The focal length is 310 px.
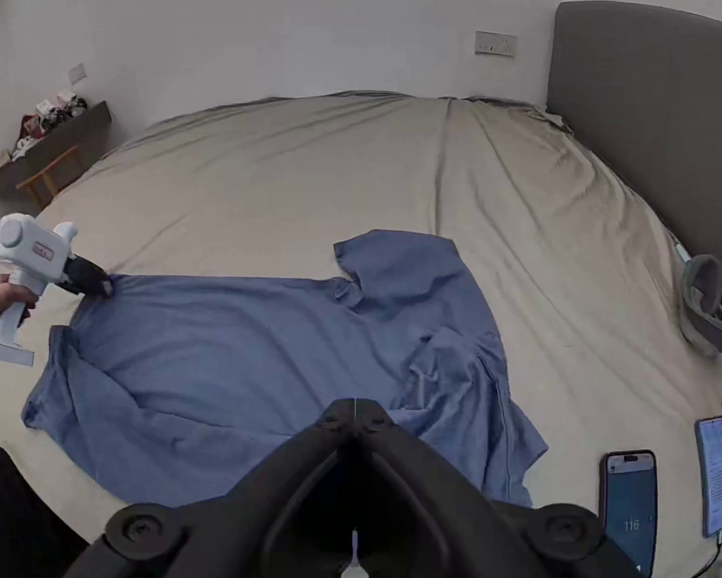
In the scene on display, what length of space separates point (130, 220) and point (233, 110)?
2.745ft

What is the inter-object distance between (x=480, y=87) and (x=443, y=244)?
108.7cm

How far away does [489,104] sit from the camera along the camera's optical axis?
1.024 meters

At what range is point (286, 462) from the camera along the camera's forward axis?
0.073 m

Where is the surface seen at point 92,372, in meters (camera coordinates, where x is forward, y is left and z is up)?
(0.304, 0.366, -0.119)

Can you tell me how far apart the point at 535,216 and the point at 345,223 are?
0.347 m

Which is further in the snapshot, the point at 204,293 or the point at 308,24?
the point at 308,24

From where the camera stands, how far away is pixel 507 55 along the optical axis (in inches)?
36.35

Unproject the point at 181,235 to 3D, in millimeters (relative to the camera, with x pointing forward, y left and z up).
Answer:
(507, 335, 98)

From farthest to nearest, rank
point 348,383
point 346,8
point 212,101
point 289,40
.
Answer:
1. point 212,101
2. point 289,40
3. point 346,8
4. point 348,383

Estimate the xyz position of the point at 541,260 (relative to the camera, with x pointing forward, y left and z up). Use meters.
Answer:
(0.418, -0.275, 0.041)

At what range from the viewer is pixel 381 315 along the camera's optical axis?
1.197 ft

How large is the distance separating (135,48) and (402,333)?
1.807 metres

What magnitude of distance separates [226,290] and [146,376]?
6.39 inches

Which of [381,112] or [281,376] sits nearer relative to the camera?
[281,376]

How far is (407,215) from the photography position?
19.86 inches

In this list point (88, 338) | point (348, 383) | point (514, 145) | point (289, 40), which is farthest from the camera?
point (289, 40)

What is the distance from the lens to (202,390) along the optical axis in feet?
0.998

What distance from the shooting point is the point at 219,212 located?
0.550 metres

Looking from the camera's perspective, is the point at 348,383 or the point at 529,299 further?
the point at 529,299

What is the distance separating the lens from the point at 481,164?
634 millimetres

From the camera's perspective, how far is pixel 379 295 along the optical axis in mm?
382

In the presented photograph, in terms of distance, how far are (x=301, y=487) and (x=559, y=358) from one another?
1.142 feet
